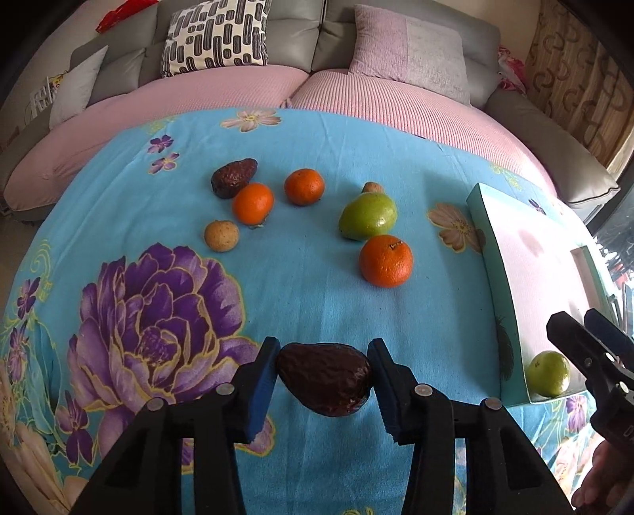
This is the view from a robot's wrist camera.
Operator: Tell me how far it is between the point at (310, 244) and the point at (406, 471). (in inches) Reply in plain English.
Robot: The distance separating the point at (310, 244) and the point at (406, 471) is roughly 7.0 in.
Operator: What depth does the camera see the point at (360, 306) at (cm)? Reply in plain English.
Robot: The distance between the lens and the point at (360, 306) is 16.6 cm.
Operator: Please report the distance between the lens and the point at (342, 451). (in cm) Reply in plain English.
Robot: Measured from the camera, the point at (342, 451) is 11.6 cm away.
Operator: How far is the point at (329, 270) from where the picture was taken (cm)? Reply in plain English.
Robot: The point at (329, 270) lies at roughly 17.8 cm from the camera.
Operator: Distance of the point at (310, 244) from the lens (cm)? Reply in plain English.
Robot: Looking through the camera, the point at (310, 244) is about 19.0 cm away.
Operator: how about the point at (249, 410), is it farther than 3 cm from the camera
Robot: yes
